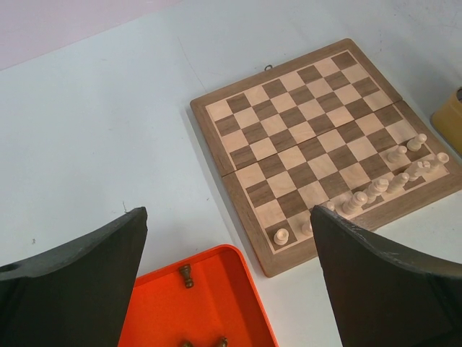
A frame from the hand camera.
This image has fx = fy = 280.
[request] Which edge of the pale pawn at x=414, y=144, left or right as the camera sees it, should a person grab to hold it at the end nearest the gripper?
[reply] Left.
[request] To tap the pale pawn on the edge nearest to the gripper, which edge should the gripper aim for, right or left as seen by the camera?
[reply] Left.
